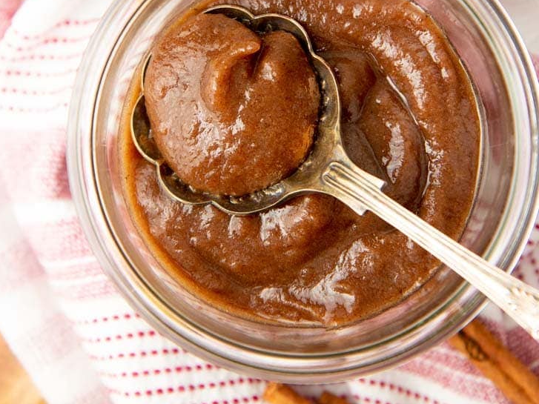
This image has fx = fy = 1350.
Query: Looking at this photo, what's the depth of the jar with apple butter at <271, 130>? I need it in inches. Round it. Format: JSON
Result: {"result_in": 12}
